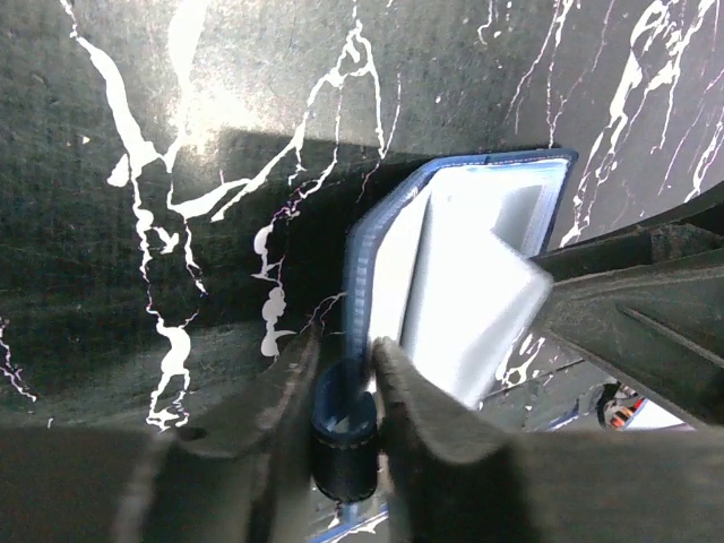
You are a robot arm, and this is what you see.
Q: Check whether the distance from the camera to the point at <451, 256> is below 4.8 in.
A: no
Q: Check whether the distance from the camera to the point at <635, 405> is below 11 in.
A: no
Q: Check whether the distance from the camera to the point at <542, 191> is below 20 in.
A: yes
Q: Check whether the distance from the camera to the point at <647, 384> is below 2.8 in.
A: no
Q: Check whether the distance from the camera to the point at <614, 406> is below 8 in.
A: no
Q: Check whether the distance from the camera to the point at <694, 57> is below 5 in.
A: no
